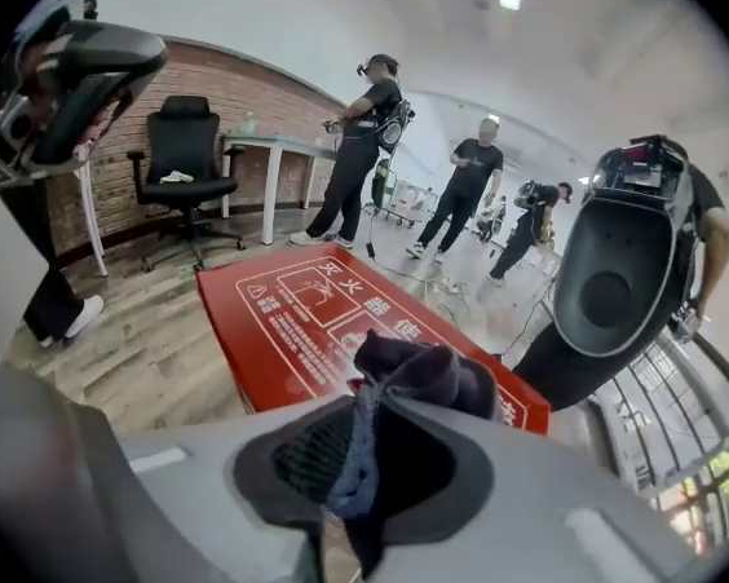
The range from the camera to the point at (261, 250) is 1.33 m.
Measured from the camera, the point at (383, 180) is 1.35 m away.
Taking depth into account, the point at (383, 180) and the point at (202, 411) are 1.63 m apart.
